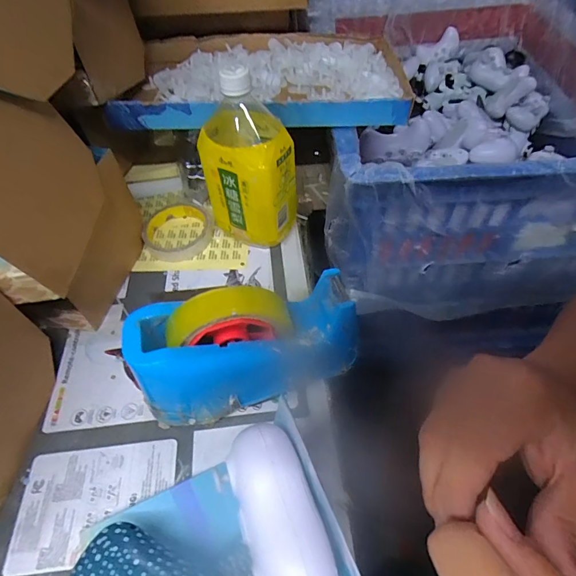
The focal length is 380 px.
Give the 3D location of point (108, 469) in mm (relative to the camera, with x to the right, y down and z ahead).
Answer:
(-160, 162, 340)

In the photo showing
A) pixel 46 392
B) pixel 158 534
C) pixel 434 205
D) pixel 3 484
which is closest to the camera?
pixel 158 534

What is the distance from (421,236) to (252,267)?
0.740 feet

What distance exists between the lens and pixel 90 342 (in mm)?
420

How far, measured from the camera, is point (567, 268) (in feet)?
1.920

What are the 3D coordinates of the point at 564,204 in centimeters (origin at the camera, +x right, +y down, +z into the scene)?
(34.2, -10.4, 47.2)

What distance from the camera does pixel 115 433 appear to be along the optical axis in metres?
0.357

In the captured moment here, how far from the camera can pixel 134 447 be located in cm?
34.8

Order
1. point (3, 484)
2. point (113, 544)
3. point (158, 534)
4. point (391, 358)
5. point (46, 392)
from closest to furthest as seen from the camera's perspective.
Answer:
point (113, 544) < point (158, 534) < point (3, 484) < point (46, 392) < point (391, 358)

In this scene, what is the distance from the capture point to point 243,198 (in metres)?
0.421

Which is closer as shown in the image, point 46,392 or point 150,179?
point 46,392

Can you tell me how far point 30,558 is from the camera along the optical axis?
301 mm

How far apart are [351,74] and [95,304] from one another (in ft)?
1.473

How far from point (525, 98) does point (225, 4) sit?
0.745 m

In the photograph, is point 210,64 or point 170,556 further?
point 210,64

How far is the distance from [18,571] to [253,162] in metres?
0.400

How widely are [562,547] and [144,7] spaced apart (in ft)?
2.339

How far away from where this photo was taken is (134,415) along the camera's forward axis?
36.6 cm

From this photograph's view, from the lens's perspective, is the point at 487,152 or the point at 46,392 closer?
the point at 46,392

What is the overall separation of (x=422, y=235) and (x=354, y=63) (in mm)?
267

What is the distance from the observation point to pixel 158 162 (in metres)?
0.582

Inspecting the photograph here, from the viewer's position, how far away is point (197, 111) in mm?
448

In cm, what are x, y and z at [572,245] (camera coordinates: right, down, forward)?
(40.7, -6.0, 54.4)
